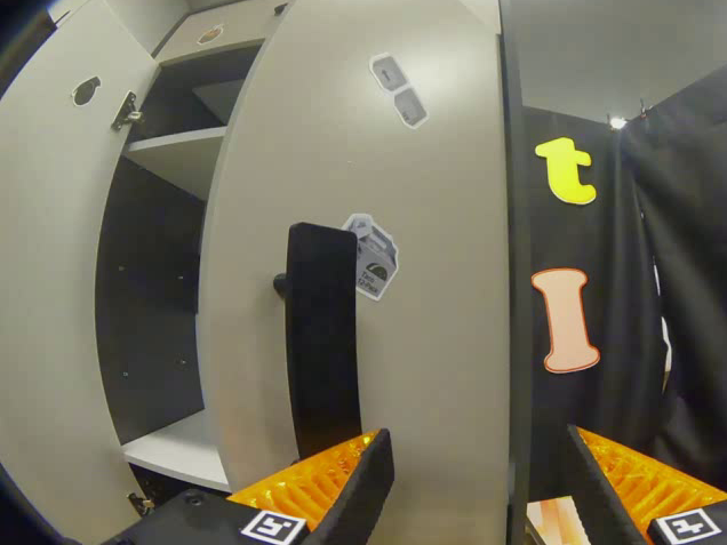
pixel (697, 354) vs pixel (508, 160) nearer: pixel (508, 160)
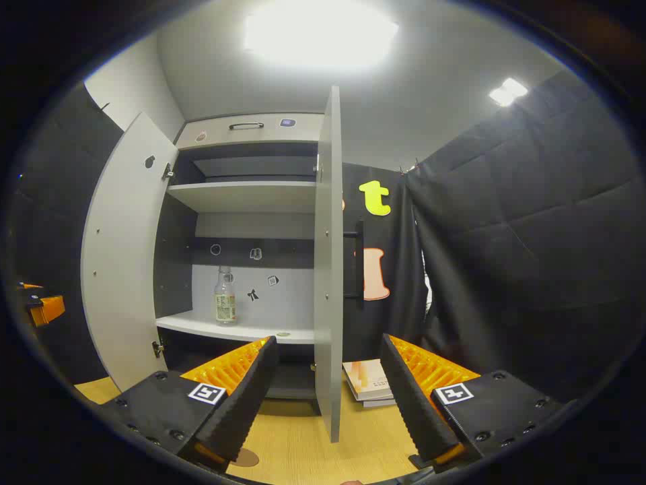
pixel (356, 175) vs pixel (498, 254) nearer: pixel (498, 254)
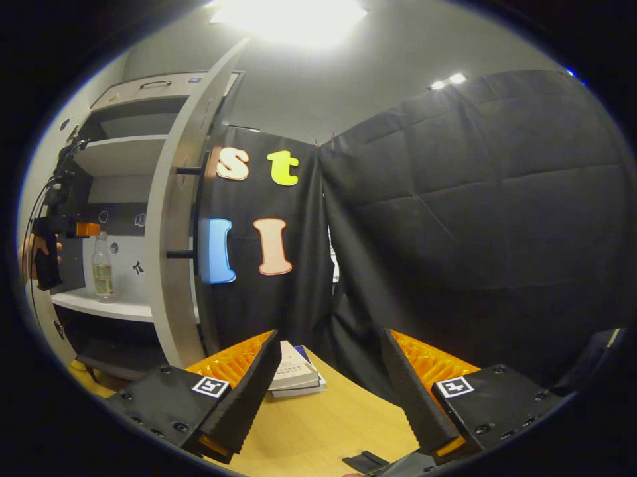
pixel (508, 188) vs pixel (305, 246) nearer: pixel (508, 188)
